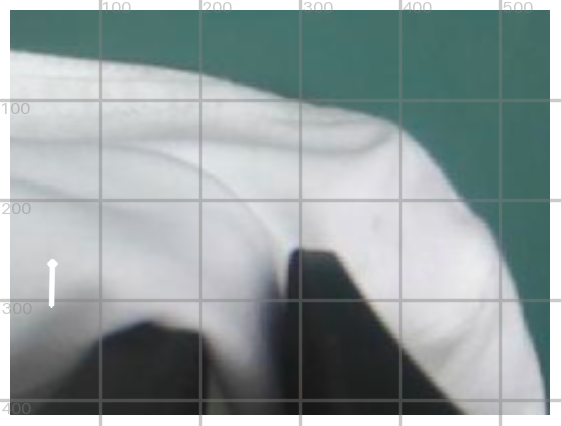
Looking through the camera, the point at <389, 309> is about 15.1 centimetres away.
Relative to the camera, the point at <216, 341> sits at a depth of 11.1 centimetres.
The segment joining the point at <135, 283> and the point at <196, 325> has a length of 0.9 centimetres.
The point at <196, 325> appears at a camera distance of 10.3 centimetres.
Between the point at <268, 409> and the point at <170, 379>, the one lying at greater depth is the point at <268, 409>.
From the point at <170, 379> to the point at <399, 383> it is 2.0 centimetres.
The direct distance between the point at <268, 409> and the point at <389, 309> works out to 3.9 centimetres.
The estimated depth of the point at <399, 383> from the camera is 9.2 centimetres.
